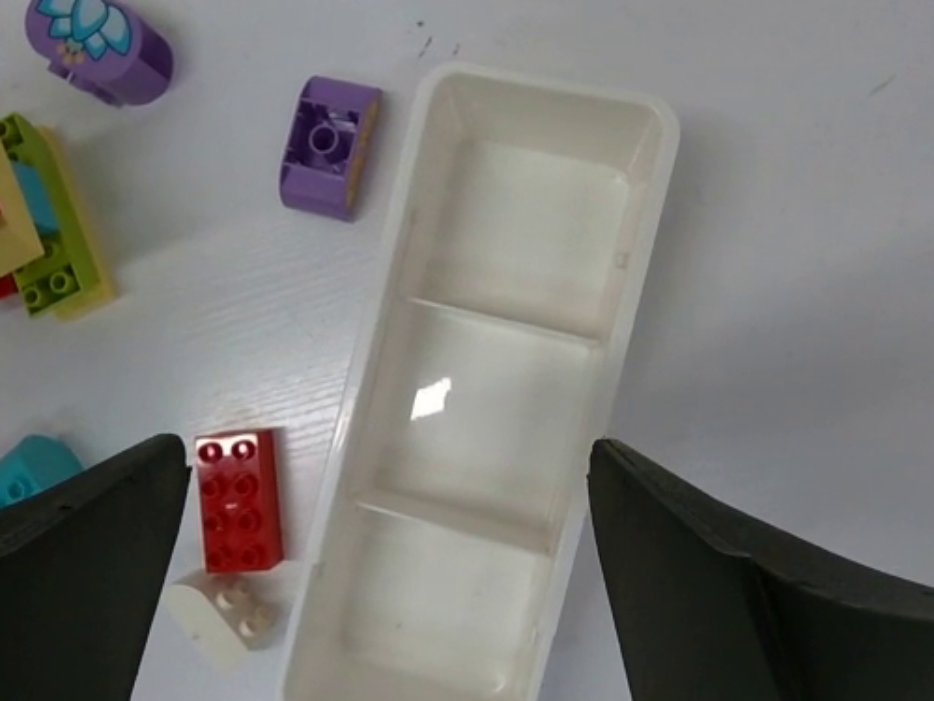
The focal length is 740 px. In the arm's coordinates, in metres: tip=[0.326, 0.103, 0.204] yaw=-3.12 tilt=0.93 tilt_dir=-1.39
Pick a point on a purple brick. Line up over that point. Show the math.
Purple brick: pixel (94, 40)
Going straight down, the gripper lands at: (488, 420)
Offset right in the picture ≈ -0.177 m
Offset up in the picture ≈ 0.175 m
Picture right, in the arm's axes = (cos(yaw), sin(yaw)) = (cos(-3.12), sin(-3.12)) = (-1.000, -0.022)
Picture up, in the arm's axes = (-sin(yaw), cos(yaw)) = (0.022, -1.000)
Move = offset right × picture right + offset up × picture up = -0.177 × (-1.000, -0.022) + 0.175 × (0.022, -1.000) = (0.181, -0.171) m
Goal = tip + move = (0.326, 0.103) + (0.181, -0.171) = (0.507, -0.068) m
Distance to move = √(0.181² + (-0.171)²) = 0.249 m
Lined up before the move (within 0.02 m)? 0.249 ≥ 0.02, so no
